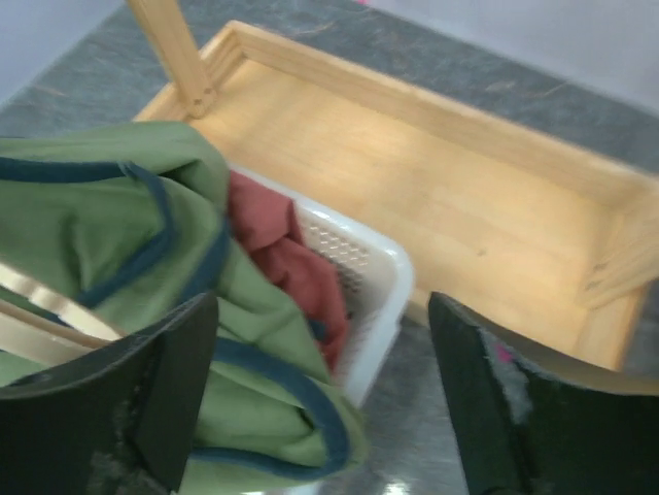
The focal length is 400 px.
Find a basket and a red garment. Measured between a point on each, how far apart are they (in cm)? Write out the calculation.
Basket: pixel (371, 268), depth ≈ 36.3 cm
Red garment: pixel (279, 259), depth ≈ 34.7 cm
Offset across the image ≈ 8.1 cm
Depth offset = 36.3 - 34.7 = 1.6 cm
Straight-line distance = √(offset across the image² + depth offset²) = √(8.1² + 1.6²) = 8.3 cm
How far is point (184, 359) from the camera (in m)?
0.116
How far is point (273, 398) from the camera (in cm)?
27.4
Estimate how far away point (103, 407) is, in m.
0.074
